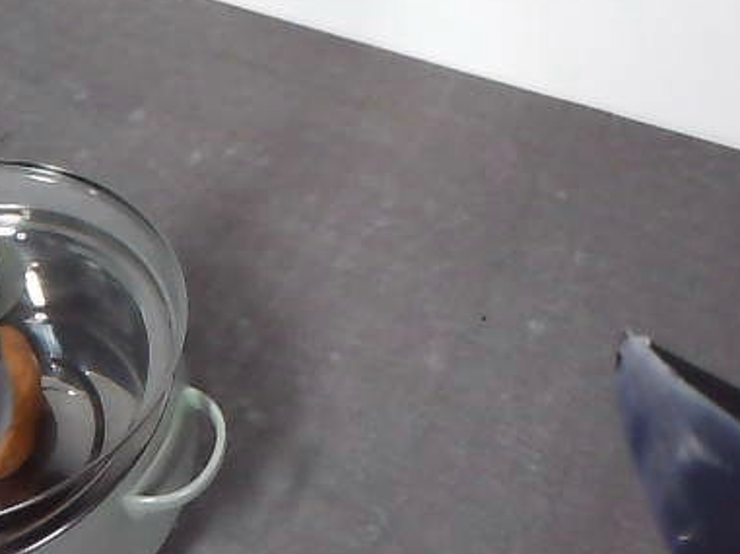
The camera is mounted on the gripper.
**how far sideways is the pot at (133,498) from the tool tip
Report lengths in centimeters. Use a full sentence.**
Lining my fingers up with the pot at (133,498) takes a sideways move of 9.2cm left.

**How far ahead of the fingertips, in the direction they point, is the pot at (133,498) (centimeters)? Use a full sentence.**
To be level with the pot at (133,498), the gripper must still advance 24.6cm.

**To aim straight at the pot at (133,498), how far up or down in the gripper's own frame should the gripper travel (centimeters)? Use a full sentence.**
To line the gripper up with the pot at (133,498) in its own frame, it must move 24.0cm down.

